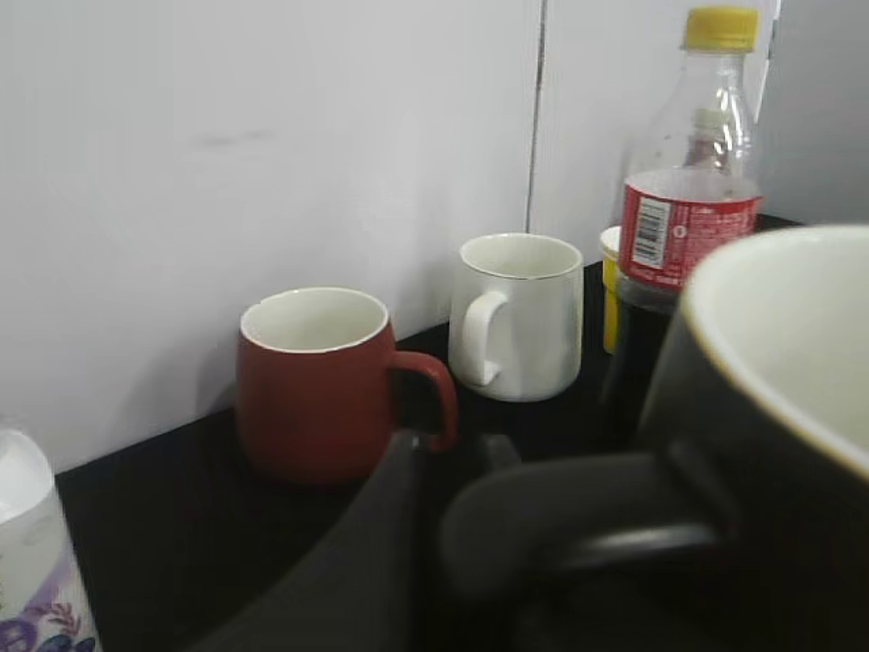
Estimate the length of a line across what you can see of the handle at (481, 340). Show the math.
Physical size ≈ 5.7 cm
Edge pixels: (476, 385), (487, 292)
Apparent size = √((487 - 476)² + (385 - 292)²) = 94 px
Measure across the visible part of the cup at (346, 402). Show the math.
Physical size ≈ 10.6 cm
Edge pixels: (346, 290), (346, 478)
Apparent size = 478 - 290 = 188 px
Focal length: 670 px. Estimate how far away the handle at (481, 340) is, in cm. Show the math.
Depth = focal length · physical size / apparent size = 670 · 5.7 / 94 = 40.6 cm
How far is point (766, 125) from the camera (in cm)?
82.0
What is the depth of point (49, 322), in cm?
32.8
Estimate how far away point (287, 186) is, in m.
0.398
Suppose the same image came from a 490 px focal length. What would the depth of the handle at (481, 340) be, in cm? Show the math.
Depth = focal length · physical size / apparent size = 490 · 5.7 / 94 = 29.7 cm
